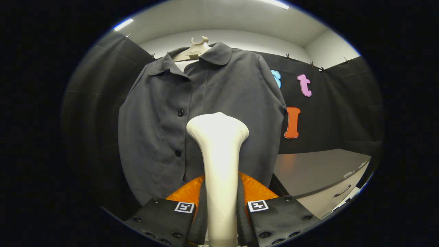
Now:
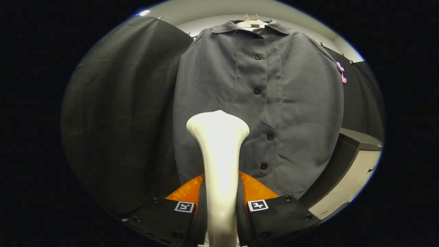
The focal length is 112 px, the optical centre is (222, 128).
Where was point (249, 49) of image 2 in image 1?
[174, 102]
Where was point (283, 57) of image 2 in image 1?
[207, 107]
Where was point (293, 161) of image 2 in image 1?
hidden
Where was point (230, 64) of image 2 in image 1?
[155, 121]
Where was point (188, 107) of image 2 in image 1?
[129, 160]
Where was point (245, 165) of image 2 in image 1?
hidden
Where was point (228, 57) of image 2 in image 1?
[154, 111]
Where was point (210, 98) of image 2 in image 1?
[142, 155]
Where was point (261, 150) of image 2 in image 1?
hidden
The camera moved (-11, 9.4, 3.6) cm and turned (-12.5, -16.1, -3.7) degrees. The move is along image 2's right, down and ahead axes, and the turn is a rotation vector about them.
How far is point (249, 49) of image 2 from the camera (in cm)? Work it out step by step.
Same point in image 1: (174, 102)
Lens distortion: too large to triangulate
Depth: about 21.5 cm
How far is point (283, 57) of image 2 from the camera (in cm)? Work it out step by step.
Same point in image 1: (207, 107)
Lens distortion: too large to triangulate
Depth: about 19.5 cm
